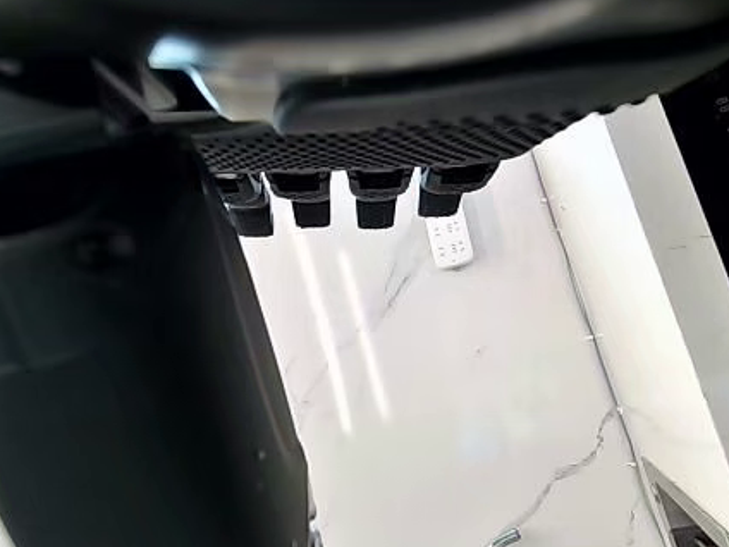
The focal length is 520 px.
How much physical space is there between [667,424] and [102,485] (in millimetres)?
628

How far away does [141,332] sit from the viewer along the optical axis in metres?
0.050

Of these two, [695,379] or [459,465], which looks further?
[459,465]

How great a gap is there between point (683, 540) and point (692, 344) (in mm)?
448

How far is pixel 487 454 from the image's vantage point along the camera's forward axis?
3.061 feet

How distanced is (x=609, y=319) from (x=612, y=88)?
749mm

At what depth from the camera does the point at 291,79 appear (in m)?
0.057

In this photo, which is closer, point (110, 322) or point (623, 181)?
point (110, 322)

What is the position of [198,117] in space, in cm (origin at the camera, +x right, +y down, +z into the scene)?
(-1.9, -1.8, 6.3)

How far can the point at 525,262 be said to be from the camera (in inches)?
38.70

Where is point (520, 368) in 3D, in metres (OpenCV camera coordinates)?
(0.284, 0.177, 0.947)

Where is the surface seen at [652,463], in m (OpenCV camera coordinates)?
(0.391, 0.259, 0.701)

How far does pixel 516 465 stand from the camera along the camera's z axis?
91.4 centimetres

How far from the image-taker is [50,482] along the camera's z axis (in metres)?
0.050

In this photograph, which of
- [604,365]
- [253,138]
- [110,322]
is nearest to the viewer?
[110,322]

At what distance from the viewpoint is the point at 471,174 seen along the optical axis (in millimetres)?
121

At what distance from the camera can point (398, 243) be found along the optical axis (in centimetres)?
107.2

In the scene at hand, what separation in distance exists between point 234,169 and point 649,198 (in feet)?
1.326

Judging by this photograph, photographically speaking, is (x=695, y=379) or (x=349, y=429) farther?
(x=349, y=429)

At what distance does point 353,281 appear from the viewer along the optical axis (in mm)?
1088

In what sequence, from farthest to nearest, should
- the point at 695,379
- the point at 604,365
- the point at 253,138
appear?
the point at 604,365 → the point at 695,379 → the point at 253,138

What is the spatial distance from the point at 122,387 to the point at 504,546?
100.4 cm

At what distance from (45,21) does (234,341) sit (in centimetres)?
3.5
